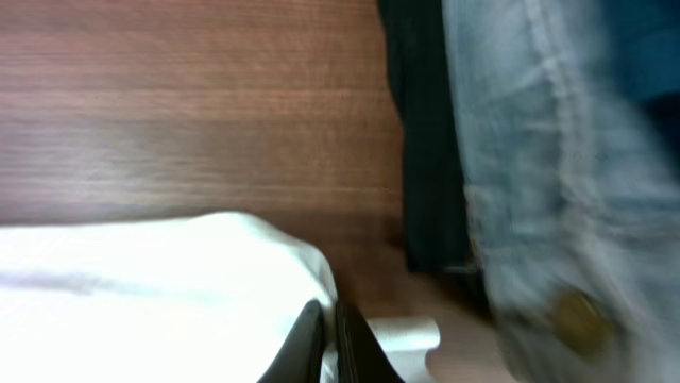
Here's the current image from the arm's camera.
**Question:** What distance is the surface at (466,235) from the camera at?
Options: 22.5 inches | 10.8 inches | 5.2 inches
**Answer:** 5.2 inches

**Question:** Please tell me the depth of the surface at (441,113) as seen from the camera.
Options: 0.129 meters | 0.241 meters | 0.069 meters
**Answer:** 0.129 meters

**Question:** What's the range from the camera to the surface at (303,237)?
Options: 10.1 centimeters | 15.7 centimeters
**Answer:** 15.7 centimeters

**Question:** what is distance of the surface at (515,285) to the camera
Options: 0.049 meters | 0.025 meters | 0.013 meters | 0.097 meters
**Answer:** 0.097 meters

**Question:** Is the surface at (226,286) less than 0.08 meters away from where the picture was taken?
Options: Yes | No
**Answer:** No

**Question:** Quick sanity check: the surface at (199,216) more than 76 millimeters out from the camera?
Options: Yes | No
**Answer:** Yes

